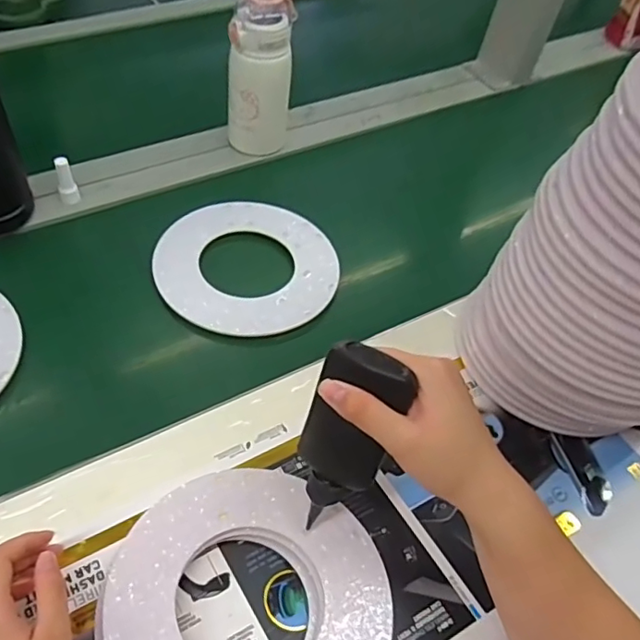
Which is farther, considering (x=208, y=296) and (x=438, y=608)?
(x=208, y=296)

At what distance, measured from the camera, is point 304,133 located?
780 mm

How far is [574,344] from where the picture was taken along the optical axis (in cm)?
50.5

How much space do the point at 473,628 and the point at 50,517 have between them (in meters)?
0.33

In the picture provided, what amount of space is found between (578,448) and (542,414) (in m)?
0.04

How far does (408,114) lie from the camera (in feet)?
2.87

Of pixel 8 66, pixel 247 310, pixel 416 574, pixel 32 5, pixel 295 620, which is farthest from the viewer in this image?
pixel 8 66

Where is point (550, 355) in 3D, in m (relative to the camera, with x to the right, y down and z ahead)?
(0.201, 0.035, 0.517)

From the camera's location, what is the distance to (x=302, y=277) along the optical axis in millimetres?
614

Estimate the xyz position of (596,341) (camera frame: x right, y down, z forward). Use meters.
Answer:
(0.228, 0.022, 0.495)

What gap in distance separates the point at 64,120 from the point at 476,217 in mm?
794

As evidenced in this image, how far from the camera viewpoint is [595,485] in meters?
0.50

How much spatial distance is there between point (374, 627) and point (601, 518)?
22.7 cm

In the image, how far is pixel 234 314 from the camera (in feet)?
1.86

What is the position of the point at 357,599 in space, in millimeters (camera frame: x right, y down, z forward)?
(27, 198, 380)

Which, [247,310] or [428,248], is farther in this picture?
[428,248]

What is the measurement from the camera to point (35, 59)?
1026mm

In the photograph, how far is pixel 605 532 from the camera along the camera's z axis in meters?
0.47

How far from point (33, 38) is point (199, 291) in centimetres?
59.2

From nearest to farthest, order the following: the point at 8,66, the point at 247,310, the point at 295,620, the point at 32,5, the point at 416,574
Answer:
1. the point at 295,620
2. the point at 416,574
3. the point at 247,310
4. the point at 32,5
5. the point at 8,66

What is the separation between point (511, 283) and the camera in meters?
0.53

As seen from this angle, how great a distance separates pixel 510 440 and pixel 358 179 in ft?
2.19

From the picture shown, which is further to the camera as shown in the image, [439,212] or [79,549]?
[439,212]
